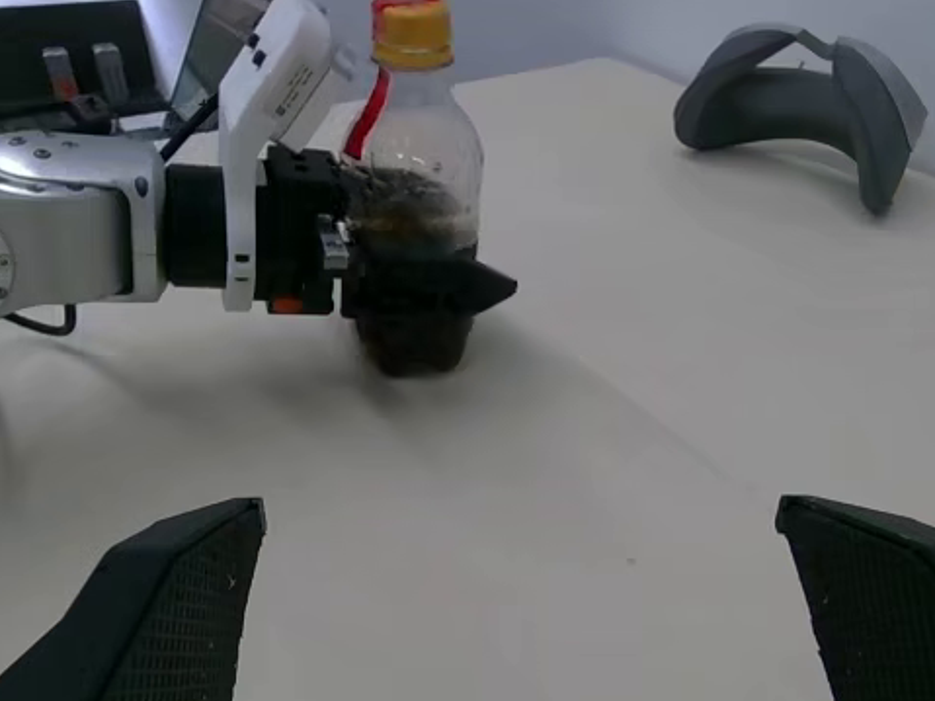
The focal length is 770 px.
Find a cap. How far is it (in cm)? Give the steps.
Location: (408, 24)
Endpoints: (373, 29), (449, 29)
Apparent size = 449 - 373 = 76 px
Actual size ≈ 3.0 cm
Depth = focal length · actual size / apparent size = 770 · 3.0 / 76 = 30.4 cm
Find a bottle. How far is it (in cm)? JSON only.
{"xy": [412, 145], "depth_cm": 31.7}
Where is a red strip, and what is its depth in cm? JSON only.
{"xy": [369, 116], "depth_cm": 32.4}
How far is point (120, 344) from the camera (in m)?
0.396
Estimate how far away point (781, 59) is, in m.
0.544
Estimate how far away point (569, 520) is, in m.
0.302
